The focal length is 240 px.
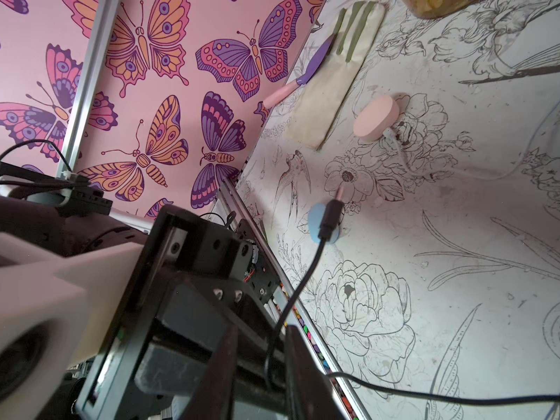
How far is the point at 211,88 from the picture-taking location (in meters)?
0.600

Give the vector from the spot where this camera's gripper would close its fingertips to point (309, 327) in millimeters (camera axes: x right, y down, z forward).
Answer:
(49, 109, 254)

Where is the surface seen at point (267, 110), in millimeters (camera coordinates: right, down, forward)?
(-39, -275, 696)

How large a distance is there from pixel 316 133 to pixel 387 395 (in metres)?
0.363

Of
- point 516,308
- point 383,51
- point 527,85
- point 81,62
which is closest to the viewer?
point 516,308

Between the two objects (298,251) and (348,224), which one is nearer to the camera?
(348,224)

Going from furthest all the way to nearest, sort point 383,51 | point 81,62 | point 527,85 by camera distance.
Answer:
1. point 81,62
2. point 383,51
3. point 527,85

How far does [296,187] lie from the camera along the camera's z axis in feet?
1.486

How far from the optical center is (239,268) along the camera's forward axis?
15.6cm

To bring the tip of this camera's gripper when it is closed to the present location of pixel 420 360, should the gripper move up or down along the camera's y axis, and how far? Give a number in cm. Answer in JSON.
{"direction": "down", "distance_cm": 8.7}

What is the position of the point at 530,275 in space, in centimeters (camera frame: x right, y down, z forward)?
(19.7, 4.9, 20.6)

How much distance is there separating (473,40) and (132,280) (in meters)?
0.396

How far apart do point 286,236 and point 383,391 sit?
24.3 centimetres

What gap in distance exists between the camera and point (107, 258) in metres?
0.091

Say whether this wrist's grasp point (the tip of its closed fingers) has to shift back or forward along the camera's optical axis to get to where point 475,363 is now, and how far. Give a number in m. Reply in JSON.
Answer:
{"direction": "forward", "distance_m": 0.120}

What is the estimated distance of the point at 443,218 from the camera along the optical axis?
10.26 inches

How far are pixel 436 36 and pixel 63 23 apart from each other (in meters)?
0.663

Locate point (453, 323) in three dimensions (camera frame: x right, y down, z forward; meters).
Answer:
(0.158, 0.097, 0.233)

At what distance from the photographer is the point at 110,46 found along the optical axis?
0.476m

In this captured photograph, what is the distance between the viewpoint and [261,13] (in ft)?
1.881

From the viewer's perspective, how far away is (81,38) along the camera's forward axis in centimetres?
45.4

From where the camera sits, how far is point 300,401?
63mm

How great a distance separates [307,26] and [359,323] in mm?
678

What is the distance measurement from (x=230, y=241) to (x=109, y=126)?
1.927 ft

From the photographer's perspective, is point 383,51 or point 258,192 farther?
point 258,192

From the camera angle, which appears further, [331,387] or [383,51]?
[383,51]

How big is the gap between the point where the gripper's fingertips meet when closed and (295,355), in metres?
0.022
